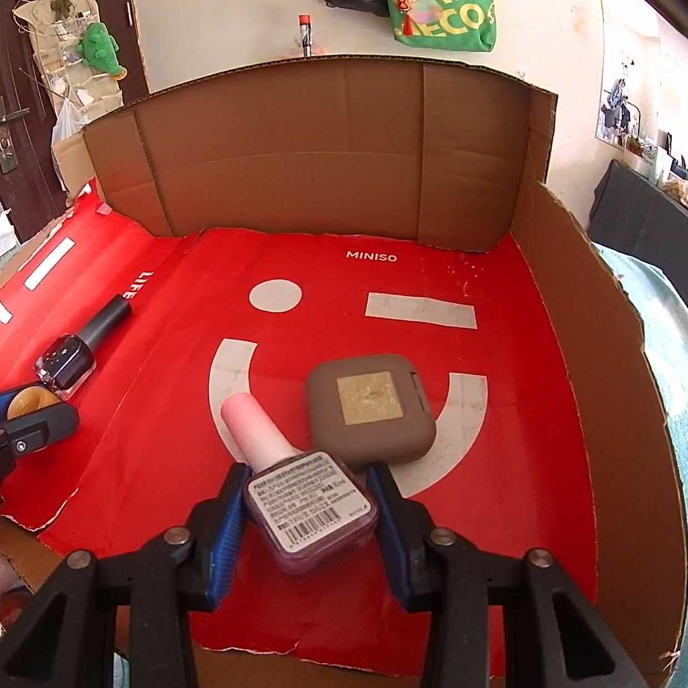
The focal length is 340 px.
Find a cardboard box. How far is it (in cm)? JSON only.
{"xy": [425, 152], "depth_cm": 17.0}
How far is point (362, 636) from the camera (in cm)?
9.0
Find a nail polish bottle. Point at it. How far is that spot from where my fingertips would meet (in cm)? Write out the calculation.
Where the fingertips would meet: pixel (310, 480), depth ≈ 12.9 cm
Nail polish bottle: pixel (314, 515), depth ≈ 9.4 cm
Forward = object depth - fingertip depth = 9.4 - 12.9 = -3.5 cm
Right of the fingertips ≈ 0.1 cm
Down from the fingertips ≈ 0.1 cm
Straight-line distance = √(forward² + right² + down²) = √((-3.5)² + 0.1² + 0.1²) = 3.5 cm
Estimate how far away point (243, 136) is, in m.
0.189
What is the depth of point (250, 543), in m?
0.117
